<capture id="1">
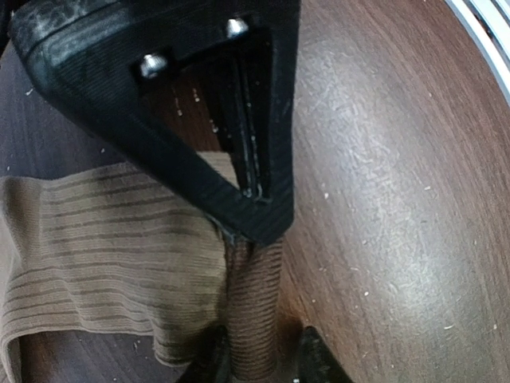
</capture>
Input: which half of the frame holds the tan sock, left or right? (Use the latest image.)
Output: left
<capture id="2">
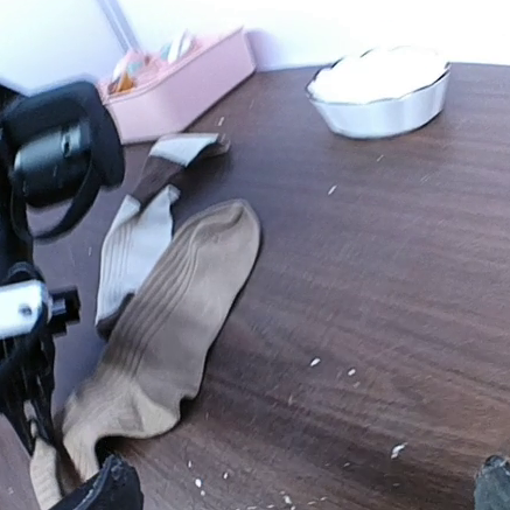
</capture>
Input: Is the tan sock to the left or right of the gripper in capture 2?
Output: left
